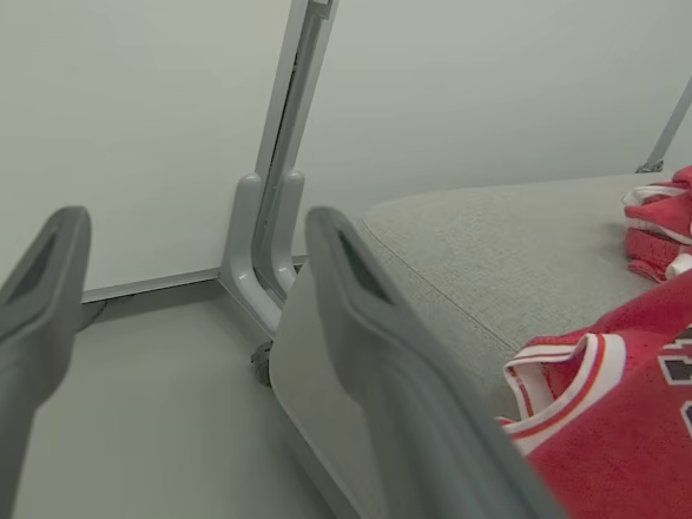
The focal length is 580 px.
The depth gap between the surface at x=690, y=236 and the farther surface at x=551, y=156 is 75 cm.
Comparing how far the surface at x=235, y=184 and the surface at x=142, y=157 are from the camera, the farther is the surface at x=235, y=184.
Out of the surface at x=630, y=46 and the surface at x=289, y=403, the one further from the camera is the surface at x=630, y=46.
